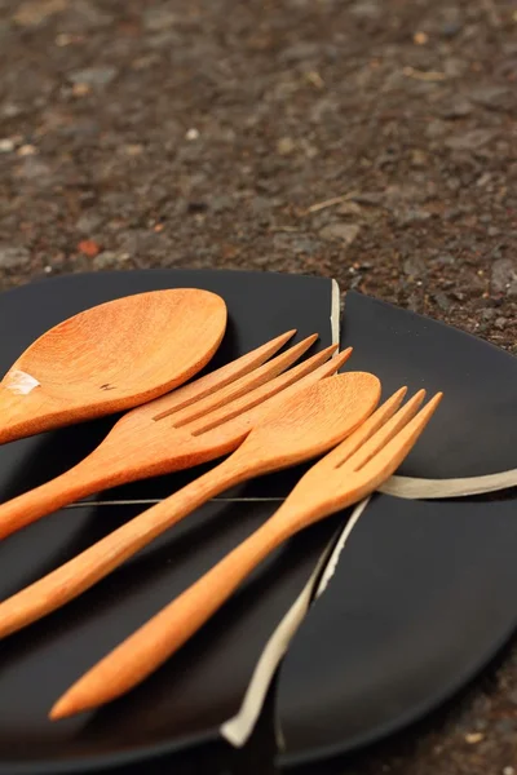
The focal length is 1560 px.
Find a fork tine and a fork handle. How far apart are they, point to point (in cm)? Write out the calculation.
Fork tine: pixel (241, 385), depth ≈ 43.0 cm
Fork handle: pixel (169, 625), depth ≈ 35.1 cm
Offset in the image plane ≈ 5.6 cm
Depth offset = 43.0 − 35.1 = 7.9 cm
Straight-line distance = √(offset in the image plane² + depth offset²) = √(5.6² + 7.9²) = 9.7 cm
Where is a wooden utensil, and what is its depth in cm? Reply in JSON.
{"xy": [291, 518], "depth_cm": 37.7}
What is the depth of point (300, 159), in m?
0.644
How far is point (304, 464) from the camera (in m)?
0.405
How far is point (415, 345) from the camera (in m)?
0.441
